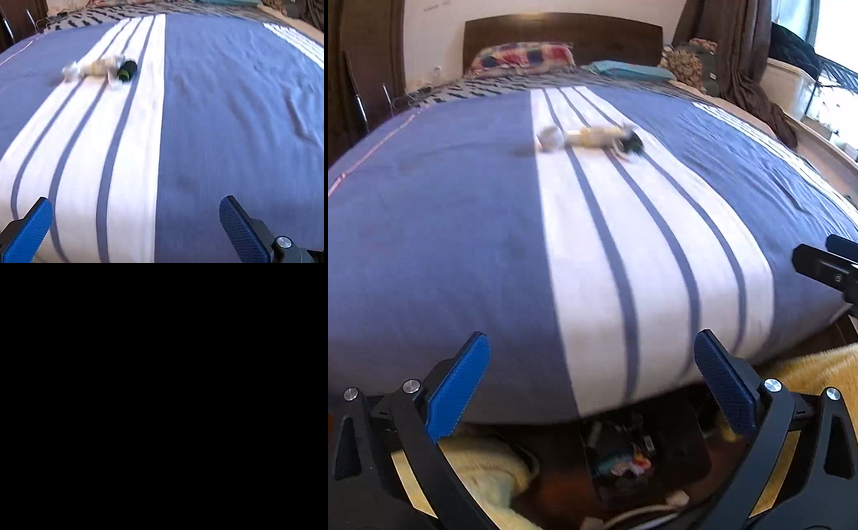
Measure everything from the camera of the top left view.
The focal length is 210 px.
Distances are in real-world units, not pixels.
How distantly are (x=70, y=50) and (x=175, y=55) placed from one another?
1.063 feet

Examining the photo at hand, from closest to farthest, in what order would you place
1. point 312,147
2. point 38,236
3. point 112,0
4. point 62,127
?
1. point 38,236
2. point 312,147
3. point 62,127
4. point 112,0

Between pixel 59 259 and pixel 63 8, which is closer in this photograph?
pixel 59 259

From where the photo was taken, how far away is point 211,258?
0.151 meters

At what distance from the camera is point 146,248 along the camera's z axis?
15.7cm

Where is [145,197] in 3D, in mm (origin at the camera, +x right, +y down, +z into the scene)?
(-13, 57, 171)

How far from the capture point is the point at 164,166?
0.624 ft

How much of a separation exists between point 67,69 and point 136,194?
287 millimetres

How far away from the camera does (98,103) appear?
11.29 inches

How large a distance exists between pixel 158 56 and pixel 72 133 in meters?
0.257

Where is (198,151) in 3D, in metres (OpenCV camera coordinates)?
(0.036, 0.019, 0.202)

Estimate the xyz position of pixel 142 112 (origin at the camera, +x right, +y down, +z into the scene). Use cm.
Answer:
(-2.3, -2.3, 25.6)

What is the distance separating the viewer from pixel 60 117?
266 millimetres

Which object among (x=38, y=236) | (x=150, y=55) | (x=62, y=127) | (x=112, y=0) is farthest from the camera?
(x=112, y=0)

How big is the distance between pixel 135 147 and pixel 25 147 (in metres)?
0.144

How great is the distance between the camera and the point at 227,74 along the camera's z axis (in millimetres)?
334

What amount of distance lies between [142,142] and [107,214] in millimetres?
82

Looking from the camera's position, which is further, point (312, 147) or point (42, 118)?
point (42, 118)

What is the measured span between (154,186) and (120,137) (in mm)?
71

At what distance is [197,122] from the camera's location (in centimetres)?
23.4

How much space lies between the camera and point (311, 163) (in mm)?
184

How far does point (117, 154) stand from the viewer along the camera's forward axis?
20.2 centimetres

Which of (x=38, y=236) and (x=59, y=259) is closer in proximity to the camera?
(x=38, y=236)
